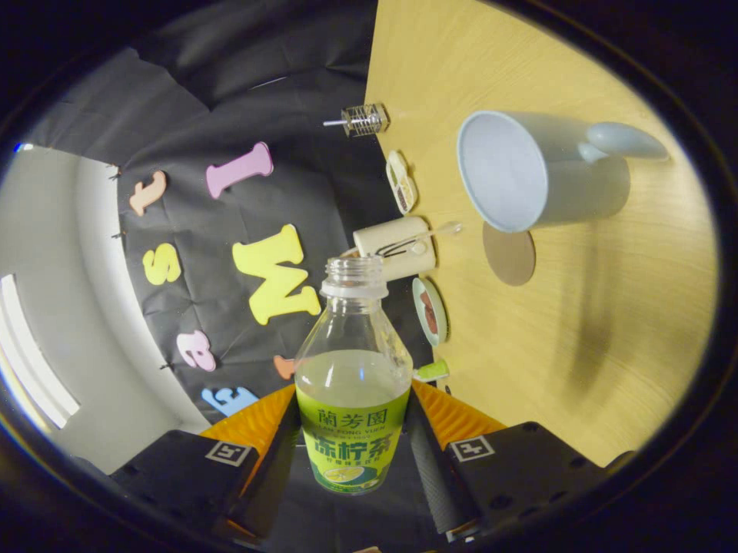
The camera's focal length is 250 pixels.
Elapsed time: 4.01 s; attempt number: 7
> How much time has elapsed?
4.01 s
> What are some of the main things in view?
Bottle, mug, colourful letters, round coaster, wooden table
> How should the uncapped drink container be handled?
Keep it upright and grip it gently so the liquid doesn't spill.
> Along the viewing direction, how far away is the open bottle at 353,385? A rough figure will do.
0.09 m
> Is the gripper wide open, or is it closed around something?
Closed around something
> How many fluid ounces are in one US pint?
16 fluid ounces
